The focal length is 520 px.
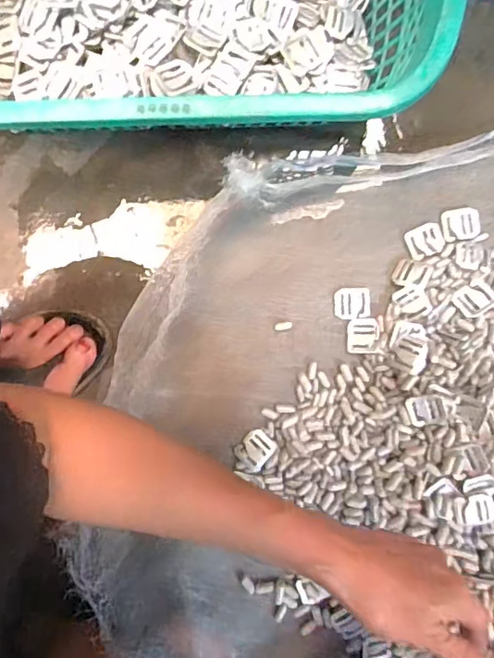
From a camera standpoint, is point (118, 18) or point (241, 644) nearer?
point (118, 18)

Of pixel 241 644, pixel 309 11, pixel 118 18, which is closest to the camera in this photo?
pixel 118 18

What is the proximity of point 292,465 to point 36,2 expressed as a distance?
1.549 ft

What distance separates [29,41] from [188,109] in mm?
182

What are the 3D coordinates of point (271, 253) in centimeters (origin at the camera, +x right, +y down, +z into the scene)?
(2.4, -7.5, 51.4)

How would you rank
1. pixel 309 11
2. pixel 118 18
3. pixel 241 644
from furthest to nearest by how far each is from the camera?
1. pixel 241 644
2. pixel 309 11
3. pixel 118 18

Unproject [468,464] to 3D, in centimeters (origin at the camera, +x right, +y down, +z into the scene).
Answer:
(20.5, 12.5, 49.5)

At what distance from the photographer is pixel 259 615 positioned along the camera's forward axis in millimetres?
529

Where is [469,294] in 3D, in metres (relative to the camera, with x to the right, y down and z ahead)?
(0.212, -0.033, 0.503)

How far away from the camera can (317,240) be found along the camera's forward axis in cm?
51.9

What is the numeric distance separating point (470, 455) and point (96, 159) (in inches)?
18.15

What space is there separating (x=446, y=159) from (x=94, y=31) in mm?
337

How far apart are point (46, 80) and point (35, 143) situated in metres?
0.10

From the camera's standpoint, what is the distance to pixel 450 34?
0.36 m

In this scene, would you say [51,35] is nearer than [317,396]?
Yes

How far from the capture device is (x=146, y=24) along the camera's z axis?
0.42 m

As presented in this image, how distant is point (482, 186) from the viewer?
513 millimetres

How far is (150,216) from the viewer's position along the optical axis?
53.0cm

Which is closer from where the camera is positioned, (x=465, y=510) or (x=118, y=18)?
(x=118, y=18)

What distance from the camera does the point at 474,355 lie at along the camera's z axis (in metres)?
0.50

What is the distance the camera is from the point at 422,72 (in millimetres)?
368

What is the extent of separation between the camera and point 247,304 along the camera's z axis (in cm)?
52.0

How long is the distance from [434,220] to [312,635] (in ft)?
1.42
